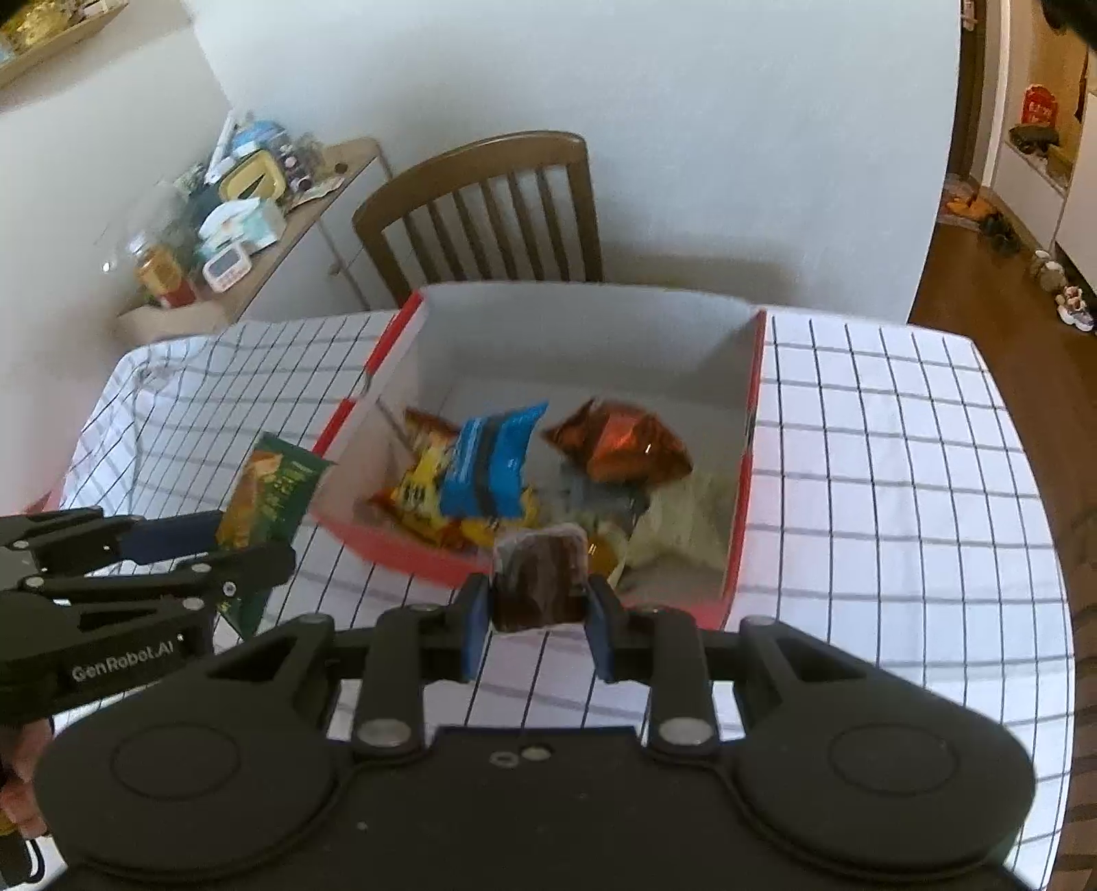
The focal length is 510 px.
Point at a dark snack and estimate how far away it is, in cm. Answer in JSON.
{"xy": [615, 441], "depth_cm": 30.3}
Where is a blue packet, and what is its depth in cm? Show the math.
Pixel: (481, 484)
Opposite edges: (478, 517), (501, 414)
Size in the image = √((501 − 478)² + (517 − 414)²) = 106 px
Physical size ≈ 6.9 cm
Depth = focal length × physical size ÷ size in the image = 510 × 6.9 ÷ 106 = 33.2 cm
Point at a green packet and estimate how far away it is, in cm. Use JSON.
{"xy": [268, 506], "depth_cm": 18.7}
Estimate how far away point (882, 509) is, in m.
0.317
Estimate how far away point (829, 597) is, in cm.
29.6
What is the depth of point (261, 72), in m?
0.771
